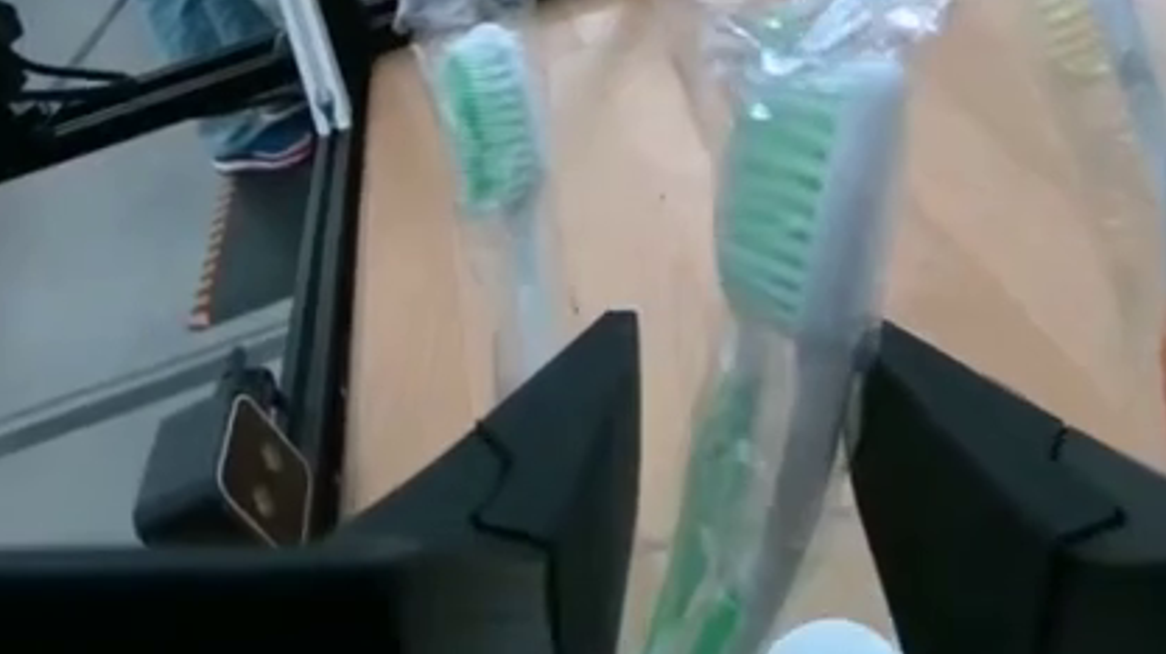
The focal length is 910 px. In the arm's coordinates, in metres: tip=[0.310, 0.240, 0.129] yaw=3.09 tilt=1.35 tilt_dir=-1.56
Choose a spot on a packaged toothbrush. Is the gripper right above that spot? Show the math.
Packaged toothbrush: pixel (801, 76)
Going straight down, the gripper lands at: (752, 352)
Error right in the image ≈ 0.012 m
Error up in the image ≈ 0.011 m
Image right, in the arm's axes = (cos(yaw), sin(yaw)) = (cos(3.09), sin(3.09)) = (-0.999, 0.052)
Image up, in the arm's axes = (-sin(yaw), cos(yaw)) = (-0.052, -0.999)
Move = error right · image right + error up · image up = 0.012 · (-0.999, 0.052) + 0.011 · (-0.052, -0.999) = (-0.013, -0.010) m
Goal = tip + move = (0.310, 0.240) + (-0.013, -0.010) = (0.297, 0.230) m
Distance to move = √((-0.013)² + (-0.010)²) = 0.016 m
Lined up (within 0.02 m)? 0.016 < 0.02, so yes
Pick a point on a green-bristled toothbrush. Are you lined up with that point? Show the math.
Green-bristled toothbrush: pixel (815, 149)
Going straight down, the gripper lands at: (752, 352)
Error right in the image ≈ 0.013 m
Error up in the image ≈ 0.004 m
Image right, in the arm's axes = (cos(yaw), sin(yaw)) = (cos(3.09), sin(3.09)) = (-0.999, 0.052)
Image up, in the arm's axes = (-sin(yaw), cos(yaw)) = (-0.052, -0.999)
Move = error right · image right + error up · image up = 0.013 · (-0.999, 0.052) + 0.004 · (-0.052, -0.999) = (-0.013, -0.003) m
Goal = tip + move = (0.310, 0.240) + (-0.013, -0.003) = (0.297, 0.237) m
Distance to move = √((-0.013)² + (-0.003)²) = 0.013 m
Lined up (within 0.02 m)? 0.013 < 0.02, so yes
